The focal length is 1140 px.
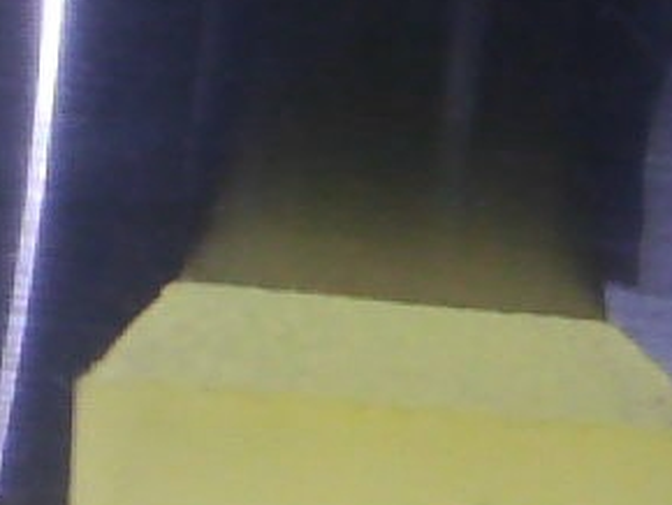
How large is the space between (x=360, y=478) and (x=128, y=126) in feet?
0.246

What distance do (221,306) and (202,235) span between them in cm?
3.7

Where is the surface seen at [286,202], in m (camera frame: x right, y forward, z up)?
(-0.006, 0.146, 0.006)

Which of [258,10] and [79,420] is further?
[258,10]

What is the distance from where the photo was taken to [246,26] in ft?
0.467

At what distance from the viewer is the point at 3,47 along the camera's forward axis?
0.145 meters

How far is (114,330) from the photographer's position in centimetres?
15.2

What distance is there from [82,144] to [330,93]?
0.032 metres

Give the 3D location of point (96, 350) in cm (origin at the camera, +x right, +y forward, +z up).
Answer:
(-3.2, 15.3, -1.3)

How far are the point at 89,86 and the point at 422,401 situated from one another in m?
0.078

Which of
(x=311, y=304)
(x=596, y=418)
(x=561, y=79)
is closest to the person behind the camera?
(x=596, y=418)

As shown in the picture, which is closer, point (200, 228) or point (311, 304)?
point (311, 304)

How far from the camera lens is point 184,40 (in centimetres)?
14.3

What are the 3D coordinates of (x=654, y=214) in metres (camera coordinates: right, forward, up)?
(0.040, 0.144, 0.005)

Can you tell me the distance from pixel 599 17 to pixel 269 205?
0.047m

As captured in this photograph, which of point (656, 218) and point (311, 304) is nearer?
point (311, 304)

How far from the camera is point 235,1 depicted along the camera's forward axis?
142mm

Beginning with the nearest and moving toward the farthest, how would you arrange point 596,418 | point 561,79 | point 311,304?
1. point 596,418
2. point 311,304
3. point 561,79

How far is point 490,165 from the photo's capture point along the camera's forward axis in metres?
0.144

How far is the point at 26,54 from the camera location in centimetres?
14.5

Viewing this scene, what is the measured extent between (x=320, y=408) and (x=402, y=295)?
6.5 cm

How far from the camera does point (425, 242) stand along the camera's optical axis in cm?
14.6

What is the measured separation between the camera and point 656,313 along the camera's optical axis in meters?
0.147
